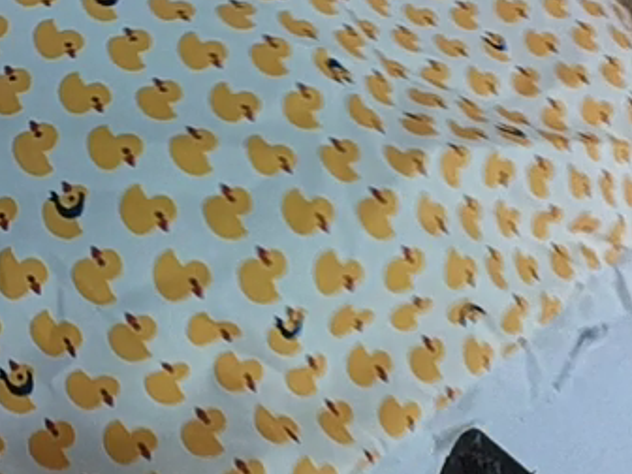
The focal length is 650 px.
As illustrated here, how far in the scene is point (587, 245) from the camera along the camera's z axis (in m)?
0.272

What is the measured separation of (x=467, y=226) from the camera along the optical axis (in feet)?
0.757

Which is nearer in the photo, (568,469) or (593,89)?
(593,89)

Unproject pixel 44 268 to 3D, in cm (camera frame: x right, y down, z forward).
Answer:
(-7.7, 1.0, 17.4)

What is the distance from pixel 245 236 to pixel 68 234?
5.2cm

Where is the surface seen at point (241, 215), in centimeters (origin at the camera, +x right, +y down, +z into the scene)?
(-2.2, -0.6, 19.3)

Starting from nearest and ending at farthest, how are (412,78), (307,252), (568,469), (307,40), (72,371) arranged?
(72,371) < (307,252) < (307,40) < (412,78) < (568,469)

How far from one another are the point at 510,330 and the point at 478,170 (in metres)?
0.064

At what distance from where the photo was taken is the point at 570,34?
0.943 feet

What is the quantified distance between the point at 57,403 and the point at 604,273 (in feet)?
0.782

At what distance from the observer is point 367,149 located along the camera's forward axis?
215 mm

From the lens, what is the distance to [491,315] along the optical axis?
0.238m

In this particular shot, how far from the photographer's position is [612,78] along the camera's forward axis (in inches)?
11.15

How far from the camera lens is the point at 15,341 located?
0.171 meters

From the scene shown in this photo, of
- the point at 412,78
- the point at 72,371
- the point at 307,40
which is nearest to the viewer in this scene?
the point at 72,371

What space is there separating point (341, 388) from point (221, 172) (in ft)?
0.266

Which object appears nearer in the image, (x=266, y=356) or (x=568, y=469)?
(x=266, y=356)

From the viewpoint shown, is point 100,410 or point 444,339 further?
point 444,339

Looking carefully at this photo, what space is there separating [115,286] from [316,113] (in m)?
0.087

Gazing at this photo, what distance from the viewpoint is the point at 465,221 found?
9.07 inches

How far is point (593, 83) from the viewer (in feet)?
0.917

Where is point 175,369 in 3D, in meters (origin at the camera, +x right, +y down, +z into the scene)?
(-0.040, 0.040, 0.184)

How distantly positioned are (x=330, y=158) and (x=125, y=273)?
0.074m
